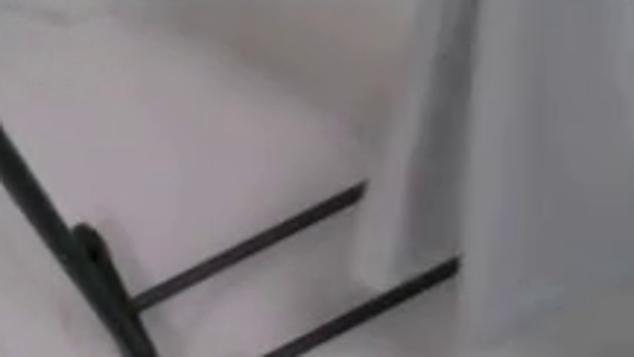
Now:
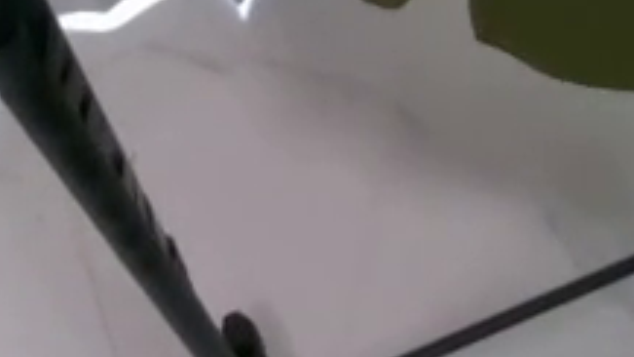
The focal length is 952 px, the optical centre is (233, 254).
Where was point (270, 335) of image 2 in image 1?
[114, 241]
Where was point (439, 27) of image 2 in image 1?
out of view
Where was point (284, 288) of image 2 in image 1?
[129, 197]
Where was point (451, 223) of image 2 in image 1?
[274, 137]
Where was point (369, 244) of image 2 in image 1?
[203, 160]
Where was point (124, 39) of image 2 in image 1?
out of view
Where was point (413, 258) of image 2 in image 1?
[241, 169]
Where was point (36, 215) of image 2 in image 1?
out of view
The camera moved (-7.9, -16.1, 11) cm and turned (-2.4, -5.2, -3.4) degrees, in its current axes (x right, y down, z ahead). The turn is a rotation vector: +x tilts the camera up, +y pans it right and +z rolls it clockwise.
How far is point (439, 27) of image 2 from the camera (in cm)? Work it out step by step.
In image 1: out of view, so can't triangulate
Depth by eye ~ 124.0 cm
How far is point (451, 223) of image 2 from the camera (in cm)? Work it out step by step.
In image 1: (274, 137)
Lens distortion: small
Corrected for the turn = (274, 137) rotated by (2.4, 5.2, 3.4) degrees = (370, 100)
Parallax in y = 100 - 223 = -123 px
Pixels from centre = 100 - 254 = -154 px
Depth = (focal length * move down - pixels from centre * move ahead) / parallax = (952 * (-16.1) - (-154) * 11) / (-123) = (-15327.2 - (-1694)) / (-123) = -13633.2 / (-123) = 110.8 cm
